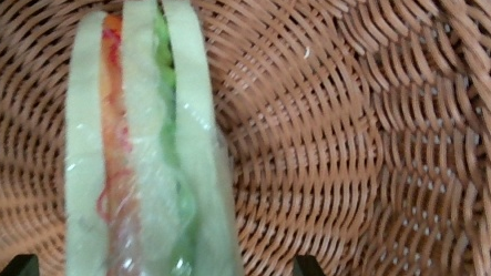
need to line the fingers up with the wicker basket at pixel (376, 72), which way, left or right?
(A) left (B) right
(B)

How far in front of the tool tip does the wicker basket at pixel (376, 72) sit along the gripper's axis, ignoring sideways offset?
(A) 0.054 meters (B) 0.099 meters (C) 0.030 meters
(C)

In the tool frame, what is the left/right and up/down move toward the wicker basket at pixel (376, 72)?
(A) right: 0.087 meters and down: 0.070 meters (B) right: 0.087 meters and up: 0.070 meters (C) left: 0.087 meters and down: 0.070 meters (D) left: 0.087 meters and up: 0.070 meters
(B)

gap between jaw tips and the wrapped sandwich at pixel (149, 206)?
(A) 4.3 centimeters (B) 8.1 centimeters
(A)

